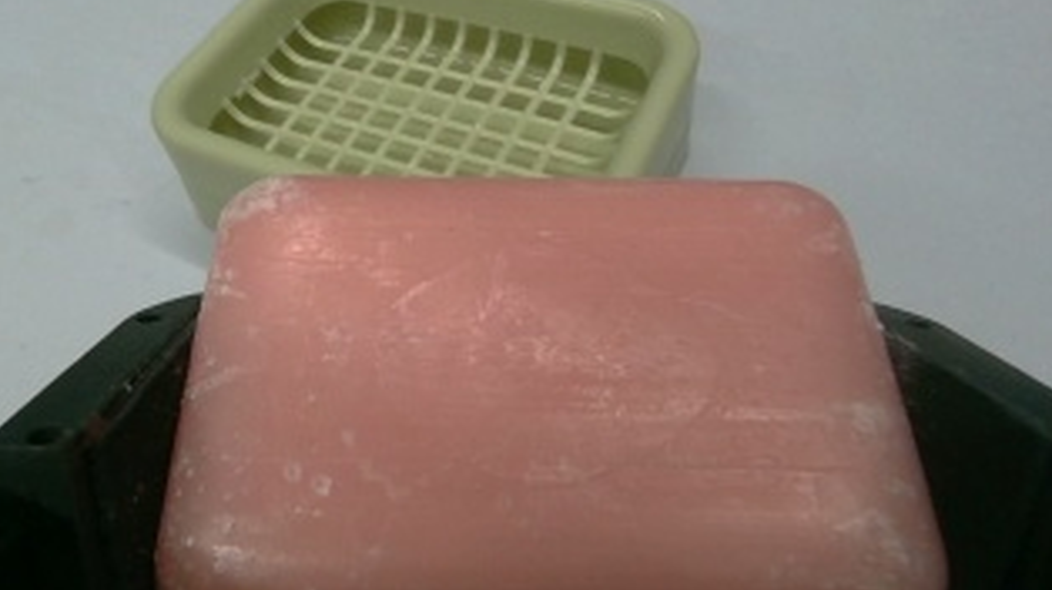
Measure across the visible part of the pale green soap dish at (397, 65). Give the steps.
True size: about 13.0 cm
Opposite edges: (156, 97), (695, 38)
Apparent size = sqrt((695 - 156)^2 + (97 - 38)^2) = 542 px
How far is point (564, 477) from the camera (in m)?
0.066
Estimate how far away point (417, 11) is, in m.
0.203
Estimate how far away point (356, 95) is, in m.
0.198
